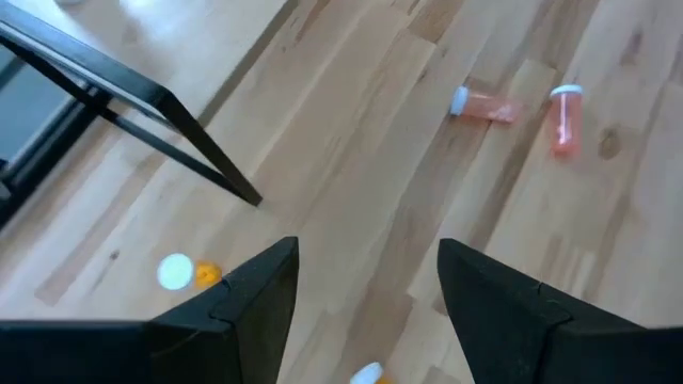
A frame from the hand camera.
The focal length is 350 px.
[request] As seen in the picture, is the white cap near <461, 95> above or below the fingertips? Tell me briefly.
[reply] In the picture, the white cap near <461, 95> is above the fingertips.
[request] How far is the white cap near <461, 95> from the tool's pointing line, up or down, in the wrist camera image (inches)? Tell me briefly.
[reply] 1.3 inches up.
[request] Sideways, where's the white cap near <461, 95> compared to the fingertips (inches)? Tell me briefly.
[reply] Roughly 4.0 inches to the right.
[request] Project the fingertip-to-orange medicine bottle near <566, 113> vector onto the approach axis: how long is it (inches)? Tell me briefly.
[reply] Looks like 9.4 inches.
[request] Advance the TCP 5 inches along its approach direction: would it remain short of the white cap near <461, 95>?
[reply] yep
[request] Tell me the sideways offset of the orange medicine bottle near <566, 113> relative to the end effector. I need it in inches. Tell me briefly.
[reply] About 8.0 inches to the right.
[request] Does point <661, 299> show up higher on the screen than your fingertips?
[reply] Nope.
